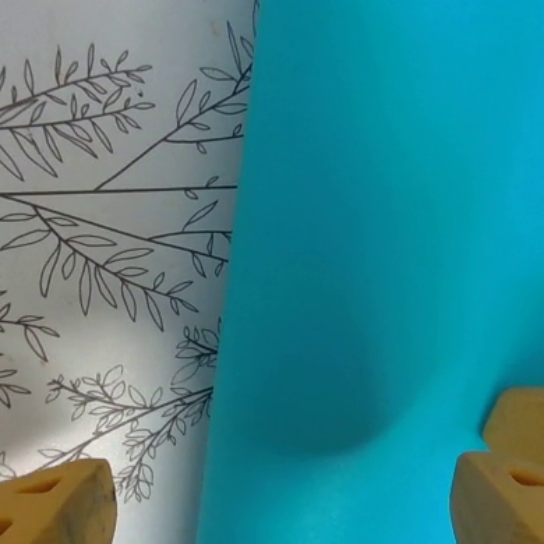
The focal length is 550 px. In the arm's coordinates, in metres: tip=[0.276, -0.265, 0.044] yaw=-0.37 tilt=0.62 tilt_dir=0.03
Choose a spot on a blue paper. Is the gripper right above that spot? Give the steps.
Blue paper: pixel (431, 76)
Where the gripper would land: (225, 432)
Error right in the image ≈ 0.043 m
Error up in the image ≈ 0.069 m
Image right, in the arm's axes = (cos(yaw), sin(yaw)) = (cos(-0.37), sin(-0.37)) = (0.932, -0.362)
Image up, in the arm's axes = (-sin(yaw), cos(yaw)) = (0.362, 0.932)
Move = error right * image right + error up * image up = 0.043 * (0.932, -0.362) + 0.069 * (0.362, 0.932) = (0.065, 0.049) m
Target = tip + move = (0.276, -0.265) + (0.065, 0.049) = (0.341, -0.216) m
Distance to move = sqrt(0.065^2 + 0.049^2) = 0.081 m
Lined up (within 0.02 m)? 0.081 >= 0.02, so no
